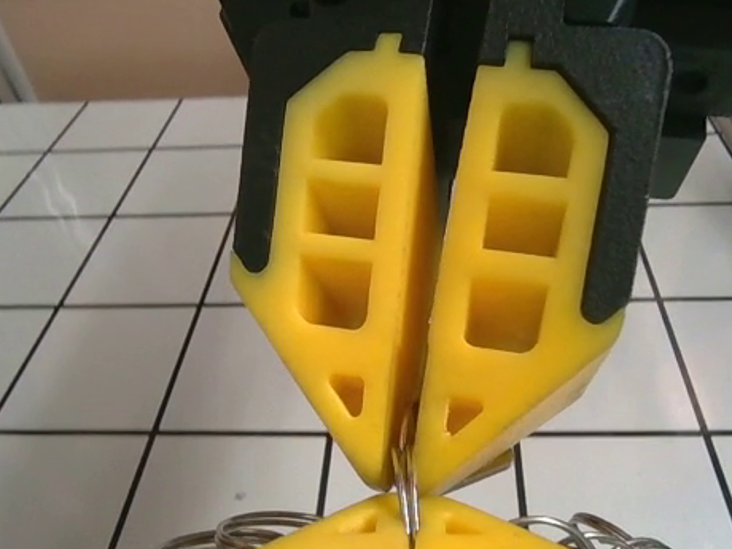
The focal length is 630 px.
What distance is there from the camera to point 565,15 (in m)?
0.09

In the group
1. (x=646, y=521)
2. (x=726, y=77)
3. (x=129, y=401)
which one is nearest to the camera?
(x=726, y=77)

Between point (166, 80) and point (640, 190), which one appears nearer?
point (640, 190)

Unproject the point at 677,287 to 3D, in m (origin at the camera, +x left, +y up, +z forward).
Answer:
(-0.203, -0.008, 0.397)

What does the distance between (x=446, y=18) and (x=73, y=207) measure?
493 millimetres

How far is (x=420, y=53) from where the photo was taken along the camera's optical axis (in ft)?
0.30

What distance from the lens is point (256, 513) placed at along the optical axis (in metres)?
0.31

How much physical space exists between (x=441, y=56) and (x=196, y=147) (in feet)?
1.68

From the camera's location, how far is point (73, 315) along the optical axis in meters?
0.43

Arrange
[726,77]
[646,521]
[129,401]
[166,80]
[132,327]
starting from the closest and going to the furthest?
[726,77] → [646,521] → [129,401] → [132,327] → [166,80]

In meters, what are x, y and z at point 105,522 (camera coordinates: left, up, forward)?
(0.130, -0.125, 0.318)

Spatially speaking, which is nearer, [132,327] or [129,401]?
[129,401]

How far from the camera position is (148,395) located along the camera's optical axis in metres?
0.38

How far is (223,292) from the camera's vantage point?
43.6 centimetres

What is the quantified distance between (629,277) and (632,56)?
0.099 feet

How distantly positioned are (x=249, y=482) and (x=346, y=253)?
0.27m

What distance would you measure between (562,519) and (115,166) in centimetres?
47.0

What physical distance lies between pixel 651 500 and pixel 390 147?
0.908 feet

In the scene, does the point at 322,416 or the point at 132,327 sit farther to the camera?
the point at 132,327

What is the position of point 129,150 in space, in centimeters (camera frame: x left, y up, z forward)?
(21.4, 11.3, 58.9)

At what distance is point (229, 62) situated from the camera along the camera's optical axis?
2.250ft

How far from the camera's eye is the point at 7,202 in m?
0.55

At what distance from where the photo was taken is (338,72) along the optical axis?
9.4 centimetres
